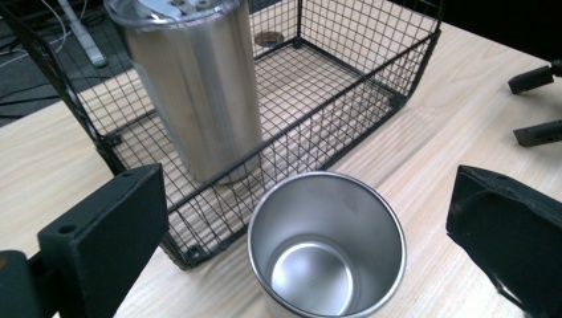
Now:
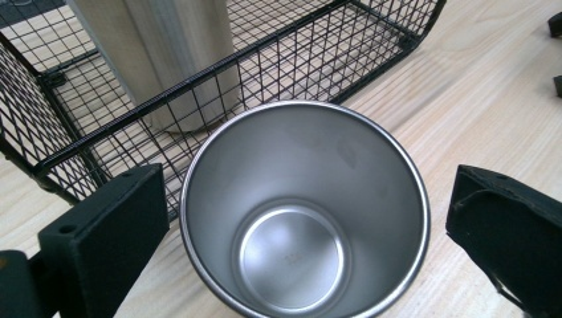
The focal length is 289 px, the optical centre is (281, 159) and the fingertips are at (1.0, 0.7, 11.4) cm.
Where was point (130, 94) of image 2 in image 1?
[179, 150]
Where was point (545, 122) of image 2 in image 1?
[510, 166]
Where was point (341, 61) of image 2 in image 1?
[344, 121]
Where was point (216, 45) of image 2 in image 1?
[252, 123]
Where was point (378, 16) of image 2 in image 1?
[372, 81]
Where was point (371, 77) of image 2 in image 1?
[368, 133]
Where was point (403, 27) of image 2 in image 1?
[392, 89]
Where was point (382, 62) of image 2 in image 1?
[376, 120]
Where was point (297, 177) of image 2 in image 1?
[317, 222]
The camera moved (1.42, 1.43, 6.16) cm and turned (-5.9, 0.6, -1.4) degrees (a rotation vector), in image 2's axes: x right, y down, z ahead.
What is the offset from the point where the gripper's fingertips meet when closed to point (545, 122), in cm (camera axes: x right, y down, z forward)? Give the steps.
In image 1: (510, 166)
Lens distortion: small
With the camera's turn undone = (510, 166) rotated by (5.9, -0.6, 1.4) degrees = (506, 142)
Shift in x = 506 - 545 = -39 px
Pixels from centre = 506 - 281 = 225 px
Depth = (focal length * move right - pixels from centre * move ahead) / shift = (289 * 1.42 - 225 * 6.16) / (-39) = (410.38 - 1386) / (-39) = -975.62 / (-39) = 25.0 cm
Right of the camera: about 23.1 cm
Down from the camera: about -3.2 cm
From the fingertips = (right, down, depth) - fingertips = (23.1, -3.2, 25.0) - (1.0, 0.7, 11.4) = (22.1, -3.9, 13.6) cm
Would closing now pinch that exact spot? no
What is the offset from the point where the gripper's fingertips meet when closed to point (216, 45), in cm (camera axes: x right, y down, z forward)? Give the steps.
In image 1: (252, 123)
Lens distortion: small
With the camera's turn undone = (252, 123) rotated by (5.9, -0.6, 1.4) degrees = (250, 91)
Shift in y = 91 - 45 = 46 px
Pixels from centre = 91 - 159 = -68 px
Depth = (focal length * move down - pixels from centre * move ahead) / shift = (289 * 1.43 - (-68) * 6.16) / 46 = (413.27 - (-418.88)) / 46 = 832.15 / 46 = 18.1 cm
Right of the camera = (x - centre x) * depth / focal length = (216 - 281) * 18.1 / 289 = -4.1 cm
Down from the camera = (y - centre y) * depth / focal length = (45 - 159) * 18.1 / 289 = -7.1 cm
From the fingertips = (right, down, depth) - fingertips = (-4.1, -7.1, 18.1) - (1.0, 0.7, 11.4) = (-5.1, -7.8, 6.7) cm
Would closing now pinch that exact spot? no
